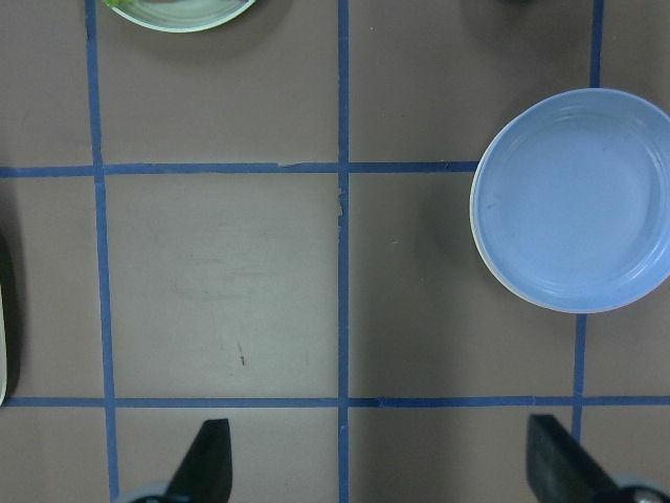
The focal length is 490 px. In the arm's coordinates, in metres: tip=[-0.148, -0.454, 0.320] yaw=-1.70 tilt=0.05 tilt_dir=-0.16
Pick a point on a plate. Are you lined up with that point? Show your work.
Plate: at (571, 193)
Going straight down, the gripper lands at: (352, 291)
Gap right in the picture ≈ 0.215 m
Gap up in the picture ≈ 0.092 m
Picture right, in the arm's axes = (cos(yaw), sin(yaw)) = (cos(-1.70), sin(-1.70)) = (-0.129, -0.992)
Picture up, in the arm's axes = (-sin(yaw), cos(yaw)) = (0.992, -0.129)
Move = gap right × picture right + gap up × picture up = 0.215 × (-0.129, -0.992) + 0.092 × (0.992, -0.129) = (0.064, -0.225) m
Goal = tip + move = (-0.148, -0.454) + (0.064, -0.225) = (-0.084, -0.679) m
Distance to move = √(0.064² + (-0.225)²) = 0.234 m
Lined up (within 0.02 m)? 0.234 ≥ 0.02, so no
